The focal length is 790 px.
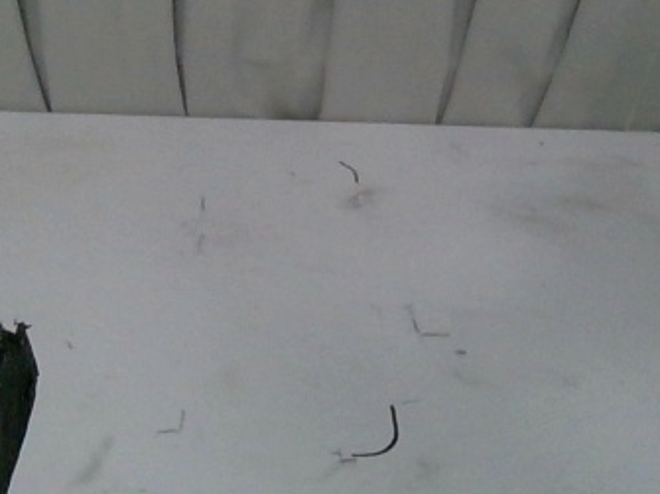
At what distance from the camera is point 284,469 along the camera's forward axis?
40.3 cm

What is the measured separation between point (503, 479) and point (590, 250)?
225 mm

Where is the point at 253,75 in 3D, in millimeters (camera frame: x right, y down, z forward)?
(-67, -148, 668)

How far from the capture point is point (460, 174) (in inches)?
25.61

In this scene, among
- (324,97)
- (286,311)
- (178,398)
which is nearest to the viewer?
(178,398)

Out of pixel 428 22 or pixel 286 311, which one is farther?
pixel 428 22

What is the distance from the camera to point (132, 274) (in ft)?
1.70

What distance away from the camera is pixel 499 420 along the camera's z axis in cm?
44.3

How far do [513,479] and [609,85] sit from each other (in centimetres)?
40.4

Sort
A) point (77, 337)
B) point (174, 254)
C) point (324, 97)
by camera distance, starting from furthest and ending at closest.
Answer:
point (324, 97) → point (174, 254) → point (77, 337)

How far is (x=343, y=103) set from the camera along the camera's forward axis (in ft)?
2.26

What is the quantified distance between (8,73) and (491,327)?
0.45 meters

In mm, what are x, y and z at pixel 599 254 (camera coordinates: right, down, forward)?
(191, 5, 576)

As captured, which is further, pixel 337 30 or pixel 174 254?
pixel 337 30

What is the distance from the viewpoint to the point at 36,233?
54.4 cm

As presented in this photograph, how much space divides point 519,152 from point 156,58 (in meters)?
0.32

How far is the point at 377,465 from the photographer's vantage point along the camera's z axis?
0.41 m

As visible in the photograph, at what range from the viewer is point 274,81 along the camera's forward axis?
26.55 inches

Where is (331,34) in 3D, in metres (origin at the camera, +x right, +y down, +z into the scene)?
(0.002, -0.175, 0.637)

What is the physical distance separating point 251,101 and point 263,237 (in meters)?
0.18

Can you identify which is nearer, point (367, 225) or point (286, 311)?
point (286, 311)

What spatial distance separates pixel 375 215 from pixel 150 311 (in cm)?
19.0

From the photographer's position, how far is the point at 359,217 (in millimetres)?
590
